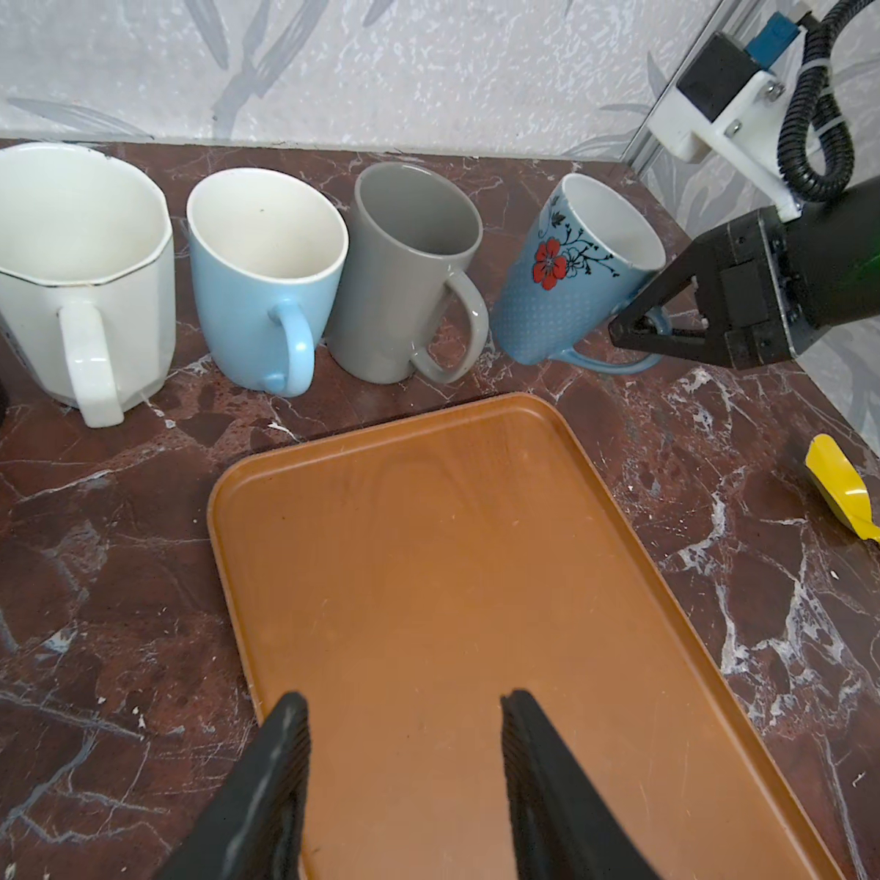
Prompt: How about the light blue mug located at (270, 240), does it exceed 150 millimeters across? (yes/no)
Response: No

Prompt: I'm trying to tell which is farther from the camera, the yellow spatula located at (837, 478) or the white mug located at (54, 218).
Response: The more distant is the yellow spatula.

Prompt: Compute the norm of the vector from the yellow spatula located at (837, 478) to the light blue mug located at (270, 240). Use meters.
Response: It comes to 0.522 meters.

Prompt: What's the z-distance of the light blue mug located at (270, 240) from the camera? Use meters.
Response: It's about 0.303 meters away.

